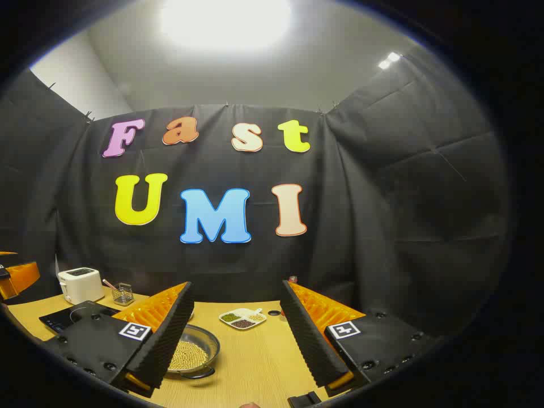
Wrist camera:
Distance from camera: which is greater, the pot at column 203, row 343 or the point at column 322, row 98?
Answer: The point at column 322, row 98 is deeper.
